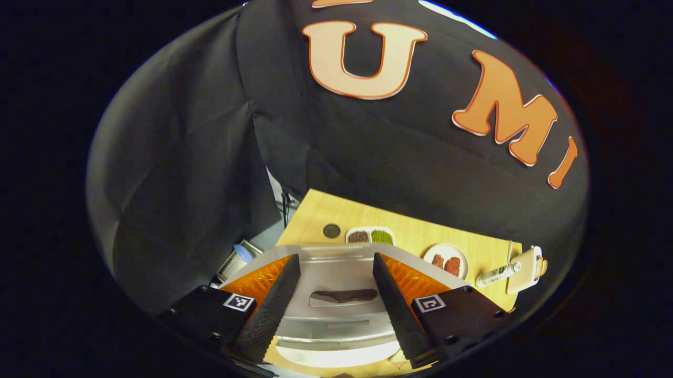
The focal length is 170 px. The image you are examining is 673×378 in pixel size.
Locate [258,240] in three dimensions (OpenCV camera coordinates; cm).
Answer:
(-59.5, 42.3, 114.4)

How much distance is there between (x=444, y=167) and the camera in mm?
431

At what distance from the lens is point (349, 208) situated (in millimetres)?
613

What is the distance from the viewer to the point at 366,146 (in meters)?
0.53

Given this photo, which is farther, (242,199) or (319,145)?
(242,199)

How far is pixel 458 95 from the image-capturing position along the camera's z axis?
10.01 inches

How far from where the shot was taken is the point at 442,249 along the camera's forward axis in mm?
461

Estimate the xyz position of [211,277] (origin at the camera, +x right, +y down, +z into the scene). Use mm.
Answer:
(-698, 543, 617)

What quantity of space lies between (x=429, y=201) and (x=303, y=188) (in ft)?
2.23

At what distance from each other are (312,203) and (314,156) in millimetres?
247

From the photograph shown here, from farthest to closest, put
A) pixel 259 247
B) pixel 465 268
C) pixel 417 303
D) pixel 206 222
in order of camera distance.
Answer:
pixel 259 247
pixel 206 222
pixel 465 268
pixel 417 303

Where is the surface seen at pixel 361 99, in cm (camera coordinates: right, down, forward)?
(7.0, -29.5, 40.1)

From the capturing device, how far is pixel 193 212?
0.47 m

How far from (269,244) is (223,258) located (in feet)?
1.71

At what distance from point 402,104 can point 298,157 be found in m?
0.56

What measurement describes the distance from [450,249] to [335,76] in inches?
28.73

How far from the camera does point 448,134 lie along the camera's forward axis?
0.35 m

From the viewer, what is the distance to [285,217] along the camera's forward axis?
1257 mm

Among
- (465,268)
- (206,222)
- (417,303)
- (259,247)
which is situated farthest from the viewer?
(259,247)

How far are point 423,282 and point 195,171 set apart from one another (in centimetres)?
68.0

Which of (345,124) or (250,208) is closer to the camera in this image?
(345,124)

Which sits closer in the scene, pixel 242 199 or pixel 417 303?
pixel 417 303

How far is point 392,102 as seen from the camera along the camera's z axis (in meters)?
0.36
